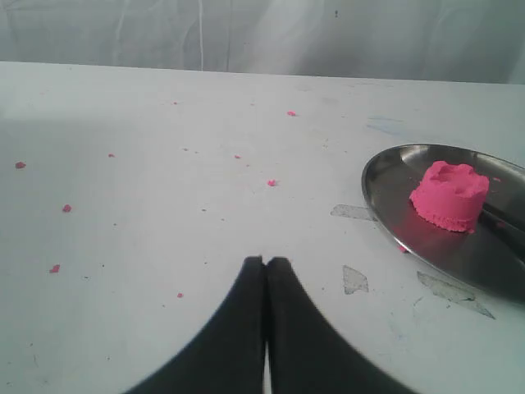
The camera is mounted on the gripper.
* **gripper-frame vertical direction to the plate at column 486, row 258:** Down
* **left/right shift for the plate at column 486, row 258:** Right: 20.9 cm
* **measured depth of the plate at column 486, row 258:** 38.2 cm
